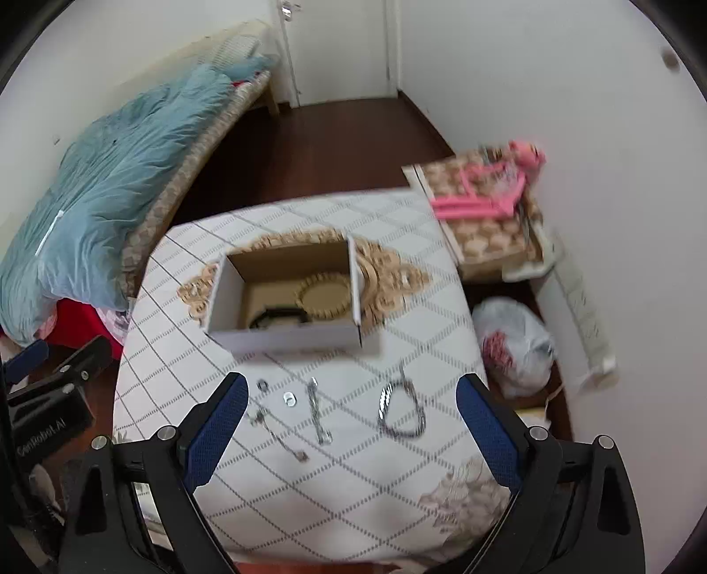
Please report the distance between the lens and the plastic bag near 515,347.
Estimated at 57.9 centimetres.
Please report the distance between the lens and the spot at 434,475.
Estimated at 25.1 centimetres.
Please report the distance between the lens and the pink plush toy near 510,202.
Estimated at 61.1 centimetres.
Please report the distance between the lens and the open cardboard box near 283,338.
Estimated at 30.2 centimetres.
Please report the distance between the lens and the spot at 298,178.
Estimated at 130.4 centimetres.
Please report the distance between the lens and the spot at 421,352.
Estimated at 33.0 centimetres.
